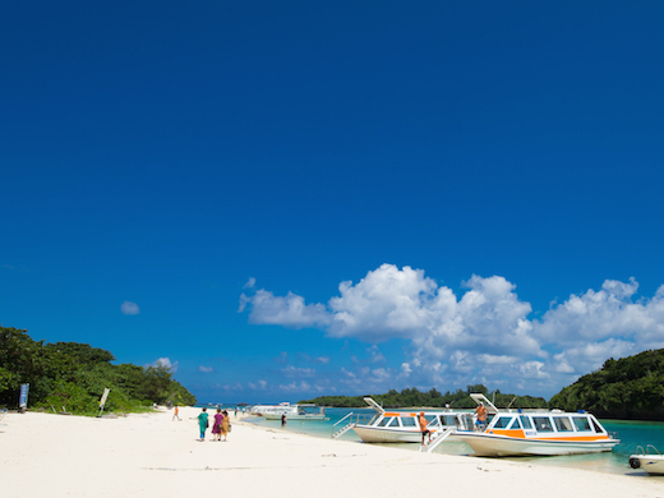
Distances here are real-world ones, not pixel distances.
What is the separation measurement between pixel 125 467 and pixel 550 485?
37.5 ft

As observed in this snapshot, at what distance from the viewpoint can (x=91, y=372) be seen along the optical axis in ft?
220

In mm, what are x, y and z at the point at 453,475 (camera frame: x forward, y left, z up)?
(14951, -3503, -6427)

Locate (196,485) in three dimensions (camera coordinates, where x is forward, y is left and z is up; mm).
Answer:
(12661, 2962, -5368)

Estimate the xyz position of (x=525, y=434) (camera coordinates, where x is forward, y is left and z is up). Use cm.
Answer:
(2499, -933, -893)

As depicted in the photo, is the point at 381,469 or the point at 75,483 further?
the point at 381,469

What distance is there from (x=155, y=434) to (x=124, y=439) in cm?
516

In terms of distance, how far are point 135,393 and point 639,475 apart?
68.0 m

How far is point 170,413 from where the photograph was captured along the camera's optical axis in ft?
236

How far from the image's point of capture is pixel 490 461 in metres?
20.6

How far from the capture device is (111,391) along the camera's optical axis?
59875mm

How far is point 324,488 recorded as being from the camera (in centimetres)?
1243

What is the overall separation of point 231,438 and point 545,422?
16.6 m

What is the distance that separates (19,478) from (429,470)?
1036cm

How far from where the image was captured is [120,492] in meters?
11.6

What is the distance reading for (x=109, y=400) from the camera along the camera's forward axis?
176 feet

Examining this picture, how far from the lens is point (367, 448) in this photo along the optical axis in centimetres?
2493

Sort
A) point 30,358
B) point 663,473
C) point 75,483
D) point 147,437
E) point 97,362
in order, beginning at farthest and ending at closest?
point 97,362
point 30,358
point 147,437
point 663,473
point 75,483

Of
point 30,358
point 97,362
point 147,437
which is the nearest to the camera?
point 147,437

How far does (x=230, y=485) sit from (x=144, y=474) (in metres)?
2.90

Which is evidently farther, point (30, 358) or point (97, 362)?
point (97, 362)

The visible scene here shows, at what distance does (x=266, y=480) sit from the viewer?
44.1 feet
